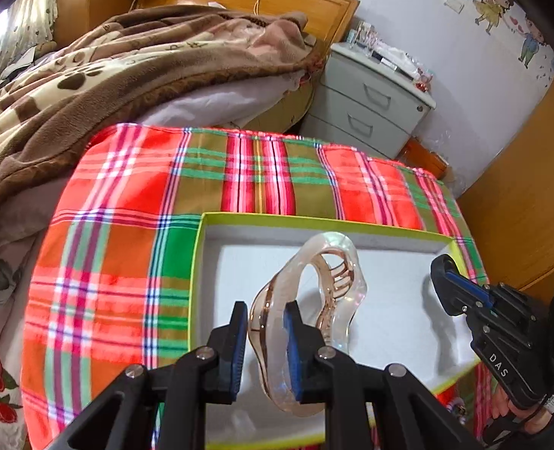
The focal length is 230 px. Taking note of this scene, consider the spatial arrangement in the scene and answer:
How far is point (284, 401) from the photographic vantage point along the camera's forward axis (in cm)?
8.7

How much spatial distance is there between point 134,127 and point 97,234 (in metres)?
0.14

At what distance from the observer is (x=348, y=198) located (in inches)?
9.50

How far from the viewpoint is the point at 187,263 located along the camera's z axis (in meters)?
0.16

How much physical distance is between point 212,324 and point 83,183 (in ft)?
0.63

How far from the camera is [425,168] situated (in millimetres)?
973

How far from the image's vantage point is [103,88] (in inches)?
9.59

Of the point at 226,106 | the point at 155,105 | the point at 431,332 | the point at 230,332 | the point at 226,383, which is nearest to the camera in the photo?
the point at 226,383

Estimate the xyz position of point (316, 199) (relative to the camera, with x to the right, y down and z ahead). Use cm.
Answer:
(3.8, -2.5, 22.5)

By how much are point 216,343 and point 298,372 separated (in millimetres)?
35

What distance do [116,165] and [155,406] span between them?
0.22 m

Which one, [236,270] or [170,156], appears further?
[170,156]

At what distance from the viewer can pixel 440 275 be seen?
167 millimetres

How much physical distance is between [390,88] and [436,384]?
81.6cm

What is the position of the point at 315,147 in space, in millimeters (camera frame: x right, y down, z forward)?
(50, -100, 285)

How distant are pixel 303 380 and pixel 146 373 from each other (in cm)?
5.5

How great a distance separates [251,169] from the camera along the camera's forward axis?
0.23 metres

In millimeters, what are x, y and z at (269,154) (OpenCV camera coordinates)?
(-7, -79, 254)

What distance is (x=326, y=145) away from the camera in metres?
0.29

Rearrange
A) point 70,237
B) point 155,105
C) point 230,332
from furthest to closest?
1. point 155,105
2. point 70,237
3. point 230,332

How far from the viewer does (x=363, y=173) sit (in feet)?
0.89

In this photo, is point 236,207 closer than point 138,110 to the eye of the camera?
Yes

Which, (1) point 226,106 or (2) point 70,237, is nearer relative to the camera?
(2) point 70,237
